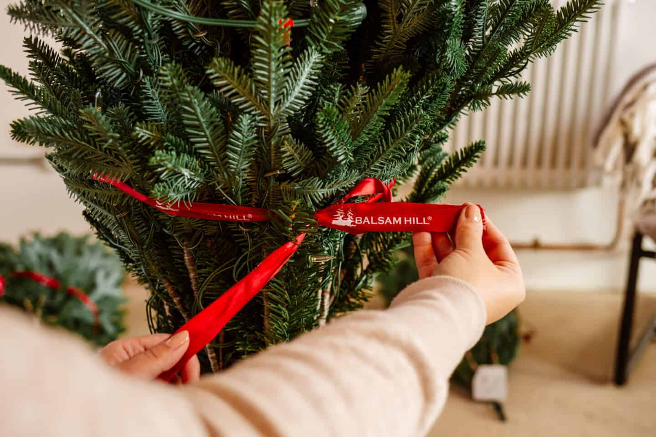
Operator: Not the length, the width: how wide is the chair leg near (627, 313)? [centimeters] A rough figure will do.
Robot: Approximately 3 centimeters.
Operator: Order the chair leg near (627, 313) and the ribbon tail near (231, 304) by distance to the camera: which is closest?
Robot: Going with the ribbon tail.
